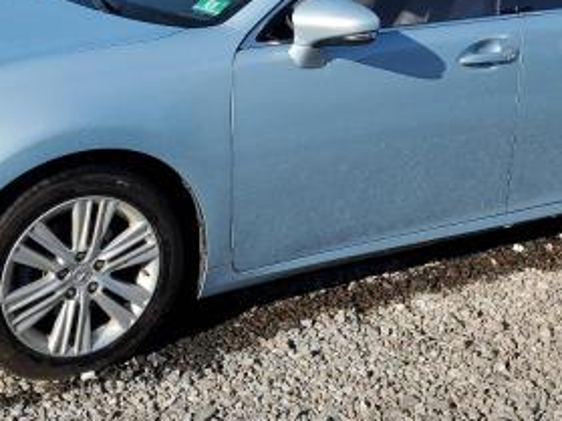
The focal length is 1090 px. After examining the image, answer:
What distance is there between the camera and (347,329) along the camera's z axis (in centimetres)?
392

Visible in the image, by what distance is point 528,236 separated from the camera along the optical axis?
4.88 meters

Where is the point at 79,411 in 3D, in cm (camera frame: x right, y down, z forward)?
(-61, 60, 334)

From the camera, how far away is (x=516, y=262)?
459 cm

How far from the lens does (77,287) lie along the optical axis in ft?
11.2

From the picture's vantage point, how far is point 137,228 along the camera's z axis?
3466 mm

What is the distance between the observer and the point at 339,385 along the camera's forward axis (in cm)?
356

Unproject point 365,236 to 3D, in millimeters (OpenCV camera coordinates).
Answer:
(305, 92, 3984)

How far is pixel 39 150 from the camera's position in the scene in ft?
10.5

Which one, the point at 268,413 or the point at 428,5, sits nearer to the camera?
the point at 268,413

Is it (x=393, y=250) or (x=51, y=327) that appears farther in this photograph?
(x=393, y=250)

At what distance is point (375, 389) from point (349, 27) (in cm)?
116

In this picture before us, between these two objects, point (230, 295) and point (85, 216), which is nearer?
point (85, 216)

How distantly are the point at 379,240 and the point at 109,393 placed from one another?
1.16 meters

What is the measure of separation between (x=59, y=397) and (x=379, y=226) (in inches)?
51.2

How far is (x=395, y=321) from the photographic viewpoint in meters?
4.00

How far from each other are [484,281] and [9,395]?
6.34ft

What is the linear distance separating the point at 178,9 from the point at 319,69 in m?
0.56

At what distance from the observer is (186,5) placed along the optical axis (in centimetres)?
381

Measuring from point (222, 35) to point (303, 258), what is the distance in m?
0.85

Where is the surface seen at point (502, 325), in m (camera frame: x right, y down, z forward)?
(0.80, 0.41, 4.03)
